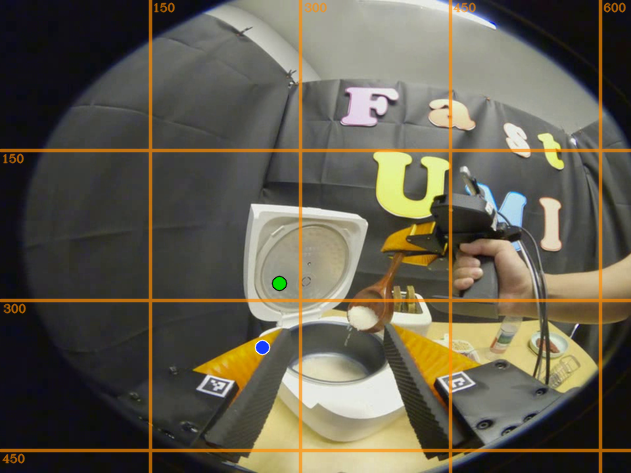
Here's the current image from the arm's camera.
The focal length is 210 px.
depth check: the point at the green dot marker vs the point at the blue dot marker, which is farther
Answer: the point at the green dot marker
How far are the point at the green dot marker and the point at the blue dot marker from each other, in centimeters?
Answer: about 28.4 cm
